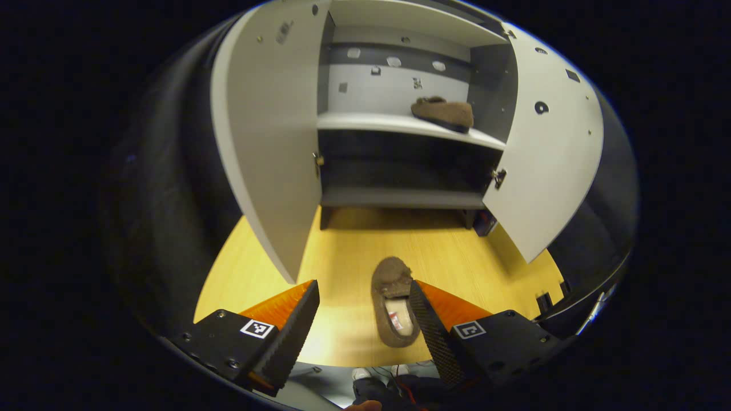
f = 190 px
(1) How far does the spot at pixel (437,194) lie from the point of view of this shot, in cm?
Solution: Approx. 46.2 centimetres.
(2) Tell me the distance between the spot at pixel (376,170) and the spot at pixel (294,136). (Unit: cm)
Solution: Approx. 36.7 centimetres.
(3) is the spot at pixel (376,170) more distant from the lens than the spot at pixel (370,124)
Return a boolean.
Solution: True
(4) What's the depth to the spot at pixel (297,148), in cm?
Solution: Approx. 23.2 centimetres.
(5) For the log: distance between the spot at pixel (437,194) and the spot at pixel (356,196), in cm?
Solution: Approx. 21.7 centimetres.
